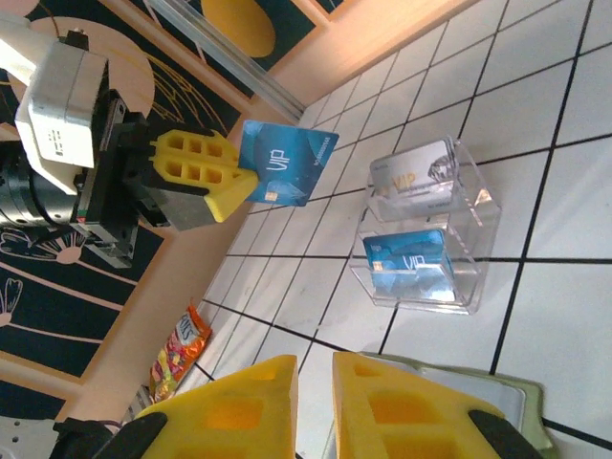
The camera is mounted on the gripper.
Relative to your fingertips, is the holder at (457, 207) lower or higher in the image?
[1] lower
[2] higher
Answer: [2]
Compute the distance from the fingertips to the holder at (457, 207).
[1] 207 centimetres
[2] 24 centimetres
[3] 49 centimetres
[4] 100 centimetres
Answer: [2]
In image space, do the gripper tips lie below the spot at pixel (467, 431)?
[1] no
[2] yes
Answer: [1]
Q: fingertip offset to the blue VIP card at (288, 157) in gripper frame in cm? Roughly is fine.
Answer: left by 1 centimetre; up by 1 centimetre; forward by 16 centimetres
